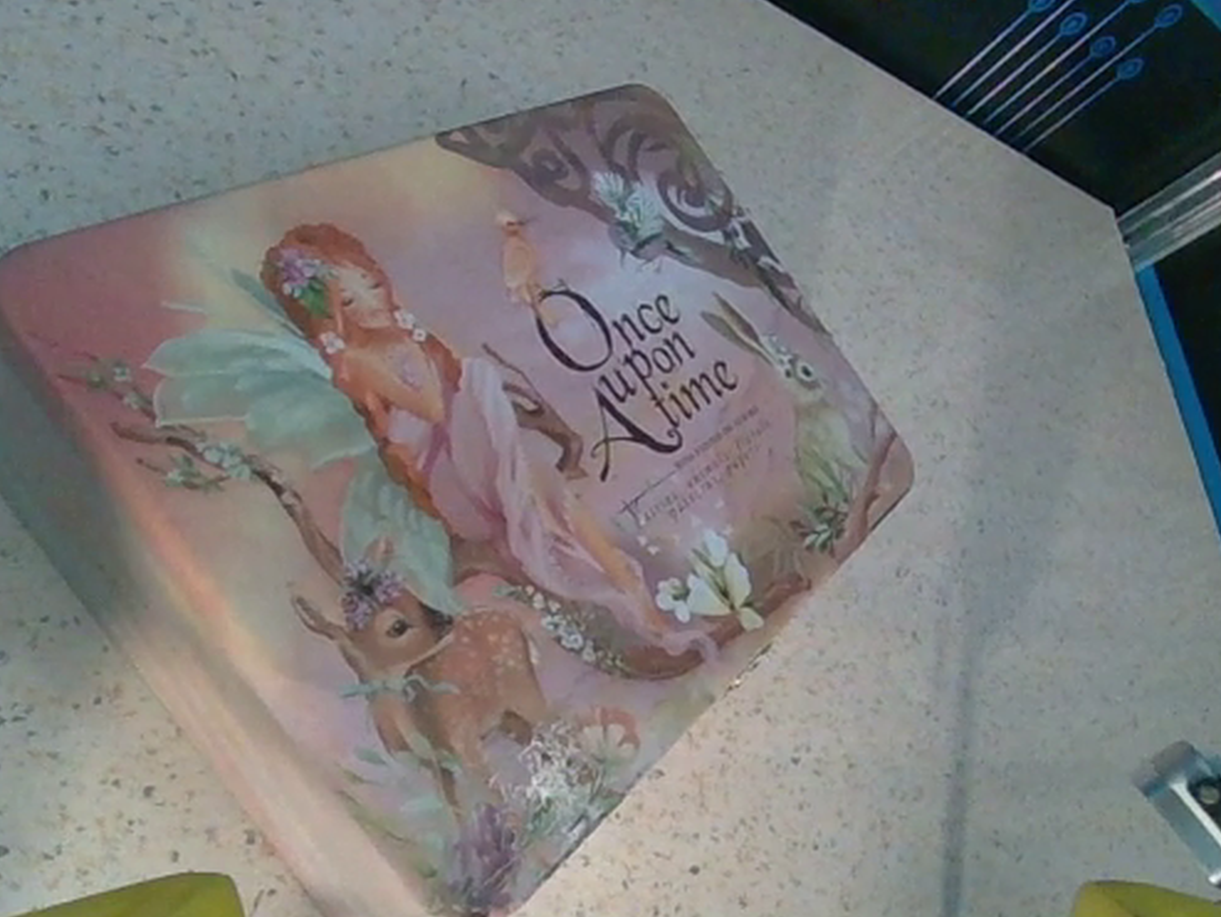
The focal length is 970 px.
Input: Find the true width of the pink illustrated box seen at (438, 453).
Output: 18 cm wide.
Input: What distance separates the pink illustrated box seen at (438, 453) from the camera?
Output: Its depth is about 24 cm.
